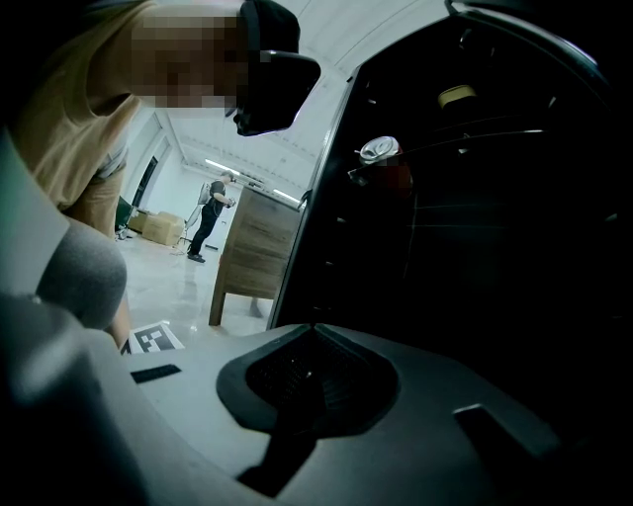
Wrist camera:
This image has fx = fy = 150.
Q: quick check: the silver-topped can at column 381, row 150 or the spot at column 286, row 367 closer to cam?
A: It's the spot at column 286, row 367.
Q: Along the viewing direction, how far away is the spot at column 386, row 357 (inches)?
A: 2.3 inches or so.
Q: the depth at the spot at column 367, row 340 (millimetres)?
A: That's 78 millimetres.
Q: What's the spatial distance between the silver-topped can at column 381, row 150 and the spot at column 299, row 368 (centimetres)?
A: ~24.9 centimetres
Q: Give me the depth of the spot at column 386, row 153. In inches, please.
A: Roughly 6.4 inches from the viewpoint.
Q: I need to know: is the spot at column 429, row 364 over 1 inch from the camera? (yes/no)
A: yes
